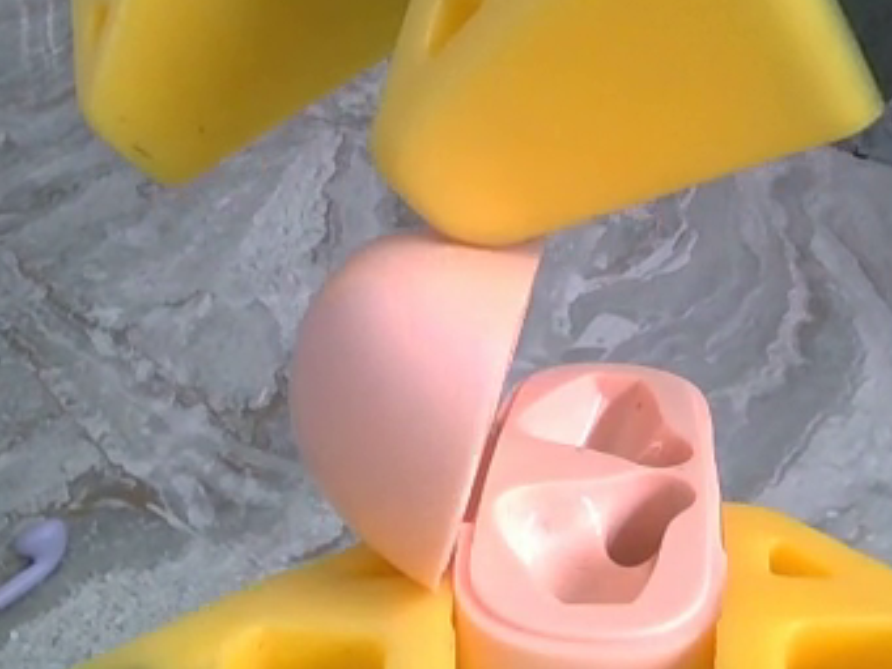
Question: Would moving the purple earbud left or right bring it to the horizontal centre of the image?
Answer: right

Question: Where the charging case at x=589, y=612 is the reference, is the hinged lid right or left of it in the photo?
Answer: left

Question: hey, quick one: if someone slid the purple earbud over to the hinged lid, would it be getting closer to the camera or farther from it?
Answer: closer

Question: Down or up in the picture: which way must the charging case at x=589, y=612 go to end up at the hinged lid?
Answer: up

